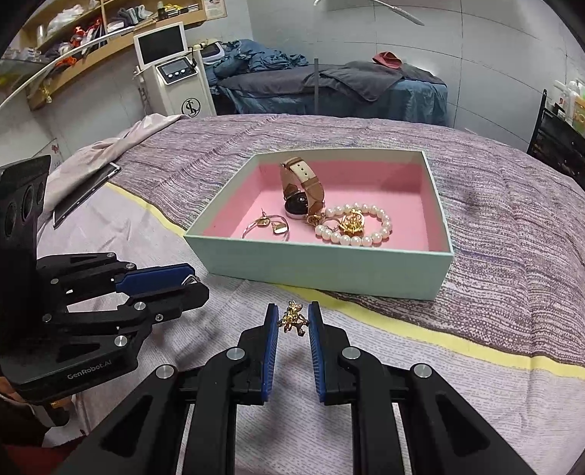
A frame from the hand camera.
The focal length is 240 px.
[request] Work out how far the white machine at x=177, y=76 is from the camera's viewpoint. Measure in cm.
[reply] 104.5 cm
[request] How far is the spot at x=305, y=130 to the white machine at x=177, y=76 in cm?
[reply] 122.7 cm
[request] Please determine whether the small gold brooch at x=293, y=316 is closer to the camera than the spot at x=302, y=215. Yes or no?
[reply] yes
[request] Which one is more in the foreground, the spot at x=305, y=130 or the spot at x=317, y=249?
[reply] the spot at x=317, y=249
